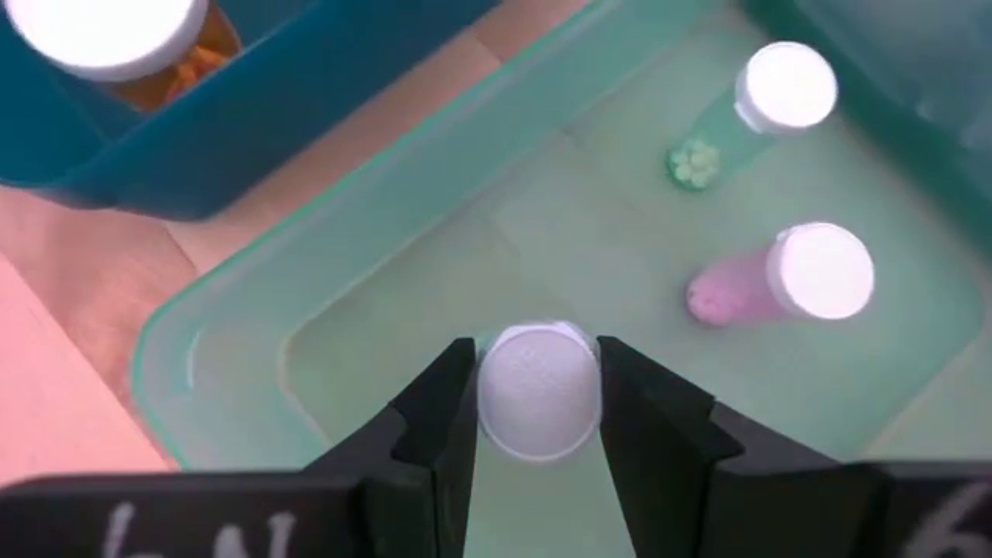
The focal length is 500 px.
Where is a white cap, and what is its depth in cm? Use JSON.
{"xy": [540, 392], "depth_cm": 9.2}
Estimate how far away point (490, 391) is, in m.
0.093
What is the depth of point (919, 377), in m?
0.183
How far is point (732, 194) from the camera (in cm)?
18.9
